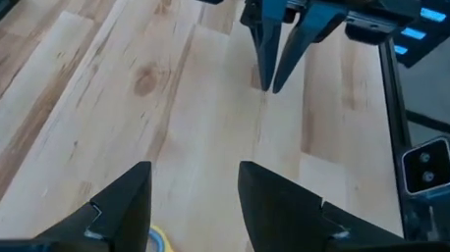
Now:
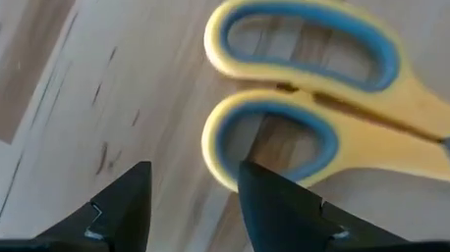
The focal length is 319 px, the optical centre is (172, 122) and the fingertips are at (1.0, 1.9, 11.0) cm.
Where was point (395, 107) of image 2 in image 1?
out of view
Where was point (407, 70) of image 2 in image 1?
[168, 248]
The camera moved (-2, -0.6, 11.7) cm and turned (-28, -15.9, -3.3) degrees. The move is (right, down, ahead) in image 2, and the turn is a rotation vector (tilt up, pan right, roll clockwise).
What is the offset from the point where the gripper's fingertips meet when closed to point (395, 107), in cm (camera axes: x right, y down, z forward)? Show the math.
Same point in image 1: out of view, so can't triangulate
Depth by eye: about 11.3 cm
Right of the camera = (x - centre x) * depth / focal length = (395 - 172) * 11.3 / 319 = 7.9 cm
Down from the camera = (y - centre y) * depth / focal length = (107 - 122) * 11.3 / 319 = -0.5 cm
From the fingertips = (right, down, depth) - fingertips = (7.9, -0.5, 11.3) - (1.0, 1.9, 11.0) = (6.9, -2.4, 0.3) cm
Between the fingers? no
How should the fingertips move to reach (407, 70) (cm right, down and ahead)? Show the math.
Same point in image 1: (168, 248)
Lens distortion: small
Corrected for the turn = (168, 248) rotated by (28, 15.9, 3.3) degrees = (255, 89)
Disparity in x = 255 - 407 = -152 px
Pixels from centre = 255 - 172 = 83 px
Depth = (focal length * move right - pixels from centre * move ahead) / disparity = (319 * (-2) - 83 * 11.7) / (-152) = (-638 - 971.1) / (-152) = -1609.1 / (-152) = 10.6 cm
Right of the camera = (x - centre x) * depth / focal length = (407 - 172) * 10.6 / 319 = 7.8 cm
Down from the camera = (y - centre y) * depth / focal length = (70 - 122) * 10.6 / 319 = -1.7 cm
From the fingertips = (right, down, depth) - fingertips = (7.8, -1.7, 10.6) - (1.0, 1.9, 11.0) = (6.8, -3.6, -0.4) cm
Between the fingers? no
